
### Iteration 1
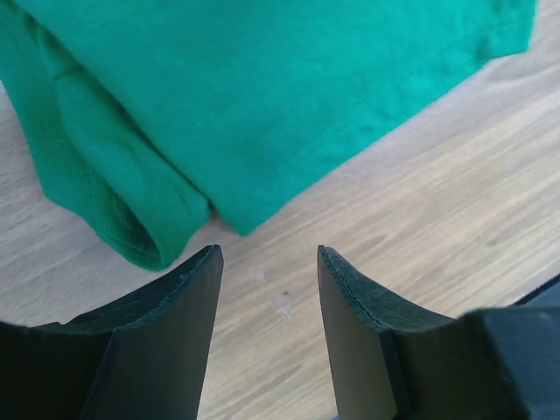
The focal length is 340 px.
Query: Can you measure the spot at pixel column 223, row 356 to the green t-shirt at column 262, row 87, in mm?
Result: 163 mm
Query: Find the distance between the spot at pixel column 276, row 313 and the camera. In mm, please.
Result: 213 mm
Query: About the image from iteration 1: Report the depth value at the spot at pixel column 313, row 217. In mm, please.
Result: 187 mm

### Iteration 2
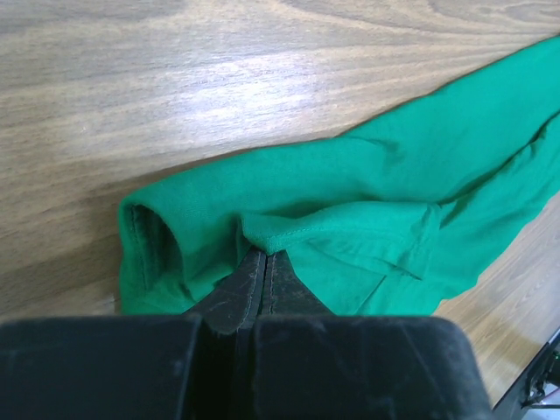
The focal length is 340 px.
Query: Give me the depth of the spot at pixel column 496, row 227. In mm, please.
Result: 348 mm
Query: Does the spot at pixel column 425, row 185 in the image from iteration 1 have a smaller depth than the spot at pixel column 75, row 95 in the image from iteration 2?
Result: no
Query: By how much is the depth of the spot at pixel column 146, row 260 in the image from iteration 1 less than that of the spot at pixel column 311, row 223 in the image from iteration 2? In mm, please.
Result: 33 mm
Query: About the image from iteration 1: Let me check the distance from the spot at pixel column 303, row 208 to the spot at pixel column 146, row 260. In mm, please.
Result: 81 mm
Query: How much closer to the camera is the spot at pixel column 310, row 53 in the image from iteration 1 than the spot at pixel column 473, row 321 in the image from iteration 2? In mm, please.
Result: 277 mm
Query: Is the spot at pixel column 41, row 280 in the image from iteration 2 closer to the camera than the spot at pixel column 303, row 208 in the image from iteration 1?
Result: yes
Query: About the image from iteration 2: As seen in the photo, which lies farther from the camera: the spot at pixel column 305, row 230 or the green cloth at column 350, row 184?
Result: the green cloth at column 350, row 184
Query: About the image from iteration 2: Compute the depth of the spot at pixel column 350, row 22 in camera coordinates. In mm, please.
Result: 191 mm
